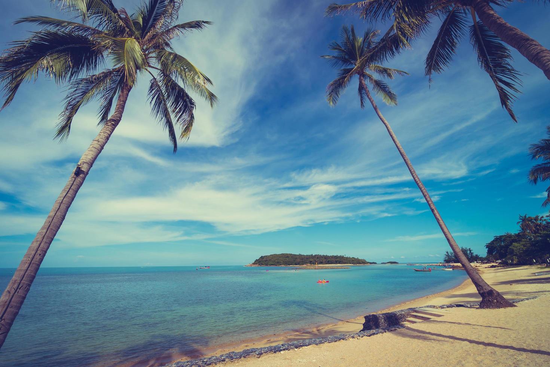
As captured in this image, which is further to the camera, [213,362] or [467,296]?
[467,296]

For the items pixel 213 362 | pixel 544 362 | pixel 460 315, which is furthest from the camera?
pixel 460 315

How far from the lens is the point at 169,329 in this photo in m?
15.3

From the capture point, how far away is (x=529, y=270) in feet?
117

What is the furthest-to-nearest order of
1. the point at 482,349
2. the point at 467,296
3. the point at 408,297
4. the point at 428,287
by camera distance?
1. the point at 428,287
2. the point at 408,297
3. the point at 467,296
4. the point at 482,349

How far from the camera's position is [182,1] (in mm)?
7750

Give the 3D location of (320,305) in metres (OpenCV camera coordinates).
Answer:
(4.31, 11.61, 22.72)

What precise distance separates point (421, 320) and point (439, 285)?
3386cm

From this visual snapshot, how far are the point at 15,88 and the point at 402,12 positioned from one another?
10185 millimetres

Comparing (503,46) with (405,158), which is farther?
(405,158)

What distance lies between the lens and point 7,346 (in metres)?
12.8

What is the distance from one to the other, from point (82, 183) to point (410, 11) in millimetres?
9599

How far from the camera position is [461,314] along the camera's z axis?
11.0 meters

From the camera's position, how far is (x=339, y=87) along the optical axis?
16281 mm

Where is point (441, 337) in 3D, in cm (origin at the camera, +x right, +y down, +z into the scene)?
(568, 523, 809)

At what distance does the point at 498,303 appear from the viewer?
36.1 ft

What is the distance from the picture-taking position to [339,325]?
14.7 meters

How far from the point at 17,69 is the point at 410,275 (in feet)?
269

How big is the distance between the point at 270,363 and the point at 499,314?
9.84m

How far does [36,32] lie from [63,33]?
2.22 feet

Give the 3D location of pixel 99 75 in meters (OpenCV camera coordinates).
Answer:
(-5.51, -3.38, 7.46)

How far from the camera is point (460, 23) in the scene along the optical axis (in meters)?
7.96

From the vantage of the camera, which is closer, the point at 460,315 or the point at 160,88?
the point at 160,88
